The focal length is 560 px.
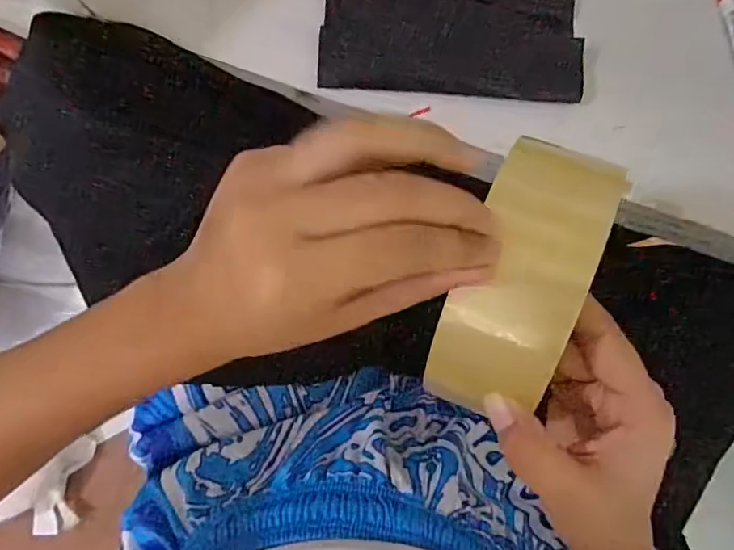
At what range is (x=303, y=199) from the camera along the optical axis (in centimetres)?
17.8

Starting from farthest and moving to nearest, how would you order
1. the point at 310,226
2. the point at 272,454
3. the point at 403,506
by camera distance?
the point at 272,454 → the point at 403,506 → the point at 310,226

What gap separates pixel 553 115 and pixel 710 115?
0.124 metres

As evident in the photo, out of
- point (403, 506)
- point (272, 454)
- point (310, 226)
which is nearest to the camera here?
point (310, 226)

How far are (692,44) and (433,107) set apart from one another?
0.692 ft

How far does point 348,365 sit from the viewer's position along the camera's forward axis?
0.441 m

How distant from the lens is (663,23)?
16.80 inches

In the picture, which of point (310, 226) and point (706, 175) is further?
point (706, 175)

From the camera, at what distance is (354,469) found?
365mm

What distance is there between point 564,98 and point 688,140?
101mm

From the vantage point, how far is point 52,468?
46.26 inches

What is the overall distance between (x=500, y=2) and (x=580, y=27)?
0.065 m

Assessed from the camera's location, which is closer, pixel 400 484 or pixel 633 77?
pixel 400 484

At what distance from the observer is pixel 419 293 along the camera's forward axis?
200mm

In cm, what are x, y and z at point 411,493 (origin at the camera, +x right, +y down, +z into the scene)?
(2.8, 13.7, 35.3)

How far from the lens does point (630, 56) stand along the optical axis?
1.396 feet

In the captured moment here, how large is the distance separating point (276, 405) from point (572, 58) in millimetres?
340

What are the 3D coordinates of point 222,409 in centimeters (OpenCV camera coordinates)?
(-10.3, 9.7, 40.8)

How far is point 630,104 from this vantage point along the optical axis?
1.382 ft

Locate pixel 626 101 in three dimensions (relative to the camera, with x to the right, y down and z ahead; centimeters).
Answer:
(20.0, -13.3, 42.2)

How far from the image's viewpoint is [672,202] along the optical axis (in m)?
0.427

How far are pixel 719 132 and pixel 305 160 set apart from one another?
38.5 cm

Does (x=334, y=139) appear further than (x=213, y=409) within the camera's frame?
No
